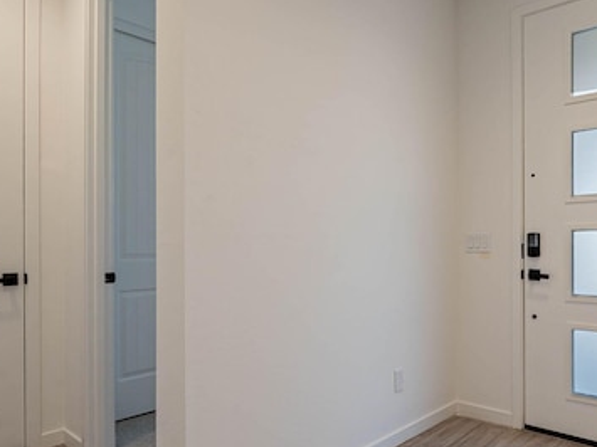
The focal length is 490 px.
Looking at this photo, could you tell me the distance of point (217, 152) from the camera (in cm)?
192

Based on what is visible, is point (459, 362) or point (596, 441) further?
point (459, 362)

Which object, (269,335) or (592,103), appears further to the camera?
(592,103)

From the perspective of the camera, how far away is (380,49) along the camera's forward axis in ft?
8.77

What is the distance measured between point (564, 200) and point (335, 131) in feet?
4.65

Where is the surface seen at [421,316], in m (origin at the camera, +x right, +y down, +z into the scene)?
(0.76, 0.57, 2.88)

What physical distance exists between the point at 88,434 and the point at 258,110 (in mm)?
1904

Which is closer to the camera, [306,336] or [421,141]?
[306,336]

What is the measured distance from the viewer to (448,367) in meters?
3.10

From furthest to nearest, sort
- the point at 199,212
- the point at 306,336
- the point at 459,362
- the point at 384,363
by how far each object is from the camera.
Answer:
the point at 459,362
the point at 384,363
the point at 306,336
the point at 199,212

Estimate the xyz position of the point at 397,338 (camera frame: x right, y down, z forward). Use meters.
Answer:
(0.58, 0.66, 2.71)

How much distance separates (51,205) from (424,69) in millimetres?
2314

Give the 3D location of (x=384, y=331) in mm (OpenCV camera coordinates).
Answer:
(482, 603, 2631)

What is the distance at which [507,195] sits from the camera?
293cm

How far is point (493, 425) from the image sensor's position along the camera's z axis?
2.89 m

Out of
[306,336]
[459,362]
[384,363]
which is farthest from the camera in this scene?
[459,362]

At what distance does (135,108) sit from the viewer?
3.41 m

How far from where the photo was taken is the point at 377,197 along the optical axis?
8.59ft

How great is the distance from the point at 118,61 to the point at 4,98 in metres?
0.80

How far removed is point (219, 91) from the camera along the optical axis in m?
1.93

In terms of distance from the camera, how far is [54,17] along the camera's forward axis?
2933 mm

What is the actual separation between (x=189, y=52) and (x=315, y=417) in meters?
1.64

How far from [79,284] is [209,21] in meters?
1.58
